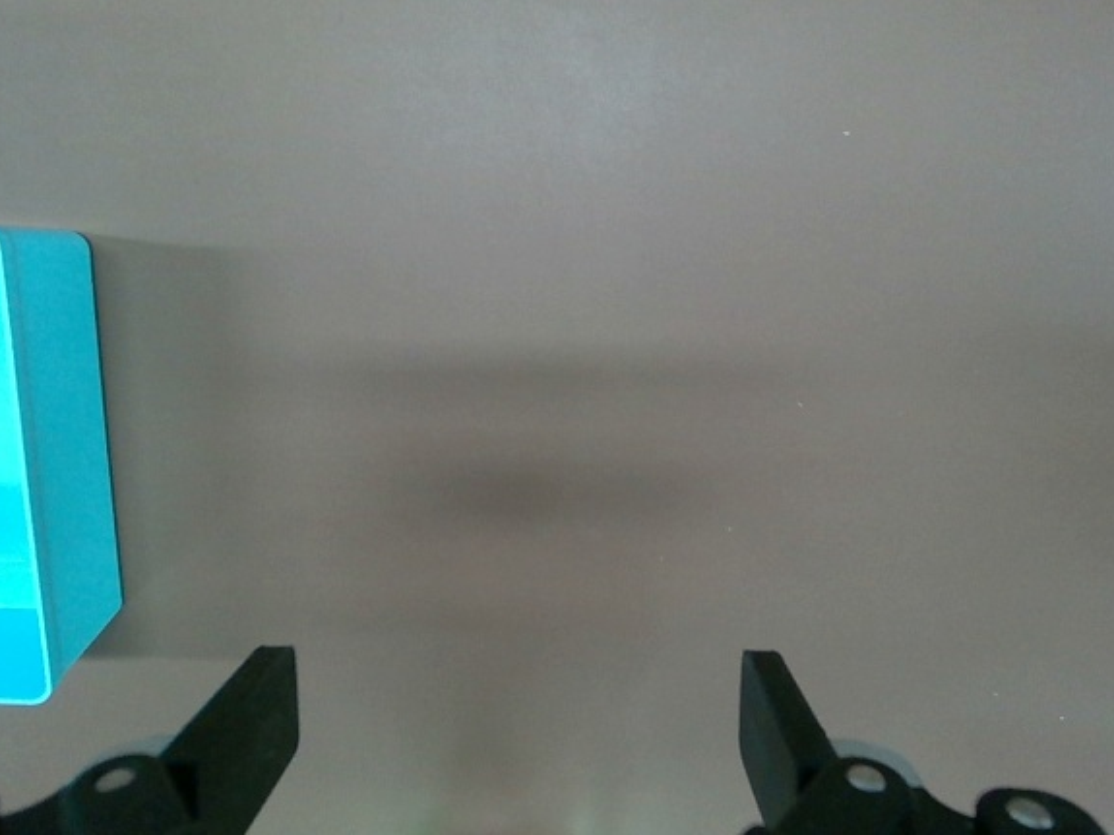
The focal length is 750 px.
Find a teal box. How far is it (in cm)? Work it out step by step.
Location: (62, 591)
Edges: (32, 231), (32, 704)
Size in pixels = 704 - 231 = 473 px
Real size ≈ 32.4 cm
Depth = focal length * real size / size in pixels = 750 * 32.4 / 473 = 51.4 cm
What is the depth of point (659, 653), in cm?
61.3
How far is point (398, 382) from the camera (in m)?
0.556
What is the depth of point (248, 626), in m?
0.609
